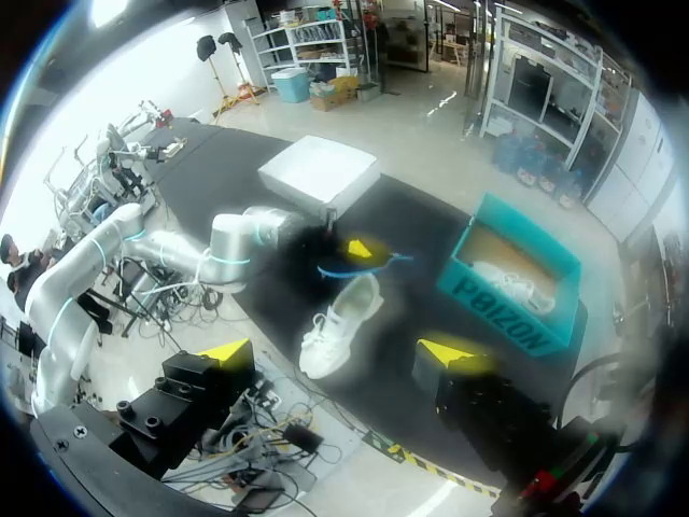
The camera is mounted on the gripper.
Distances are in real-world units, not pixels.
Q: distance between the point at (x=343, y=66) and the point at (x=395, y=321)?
3.82 m

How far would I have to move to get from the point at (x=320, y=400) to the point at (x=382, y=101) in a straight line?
3.67 m

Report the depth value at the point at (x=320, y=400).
1.06 m

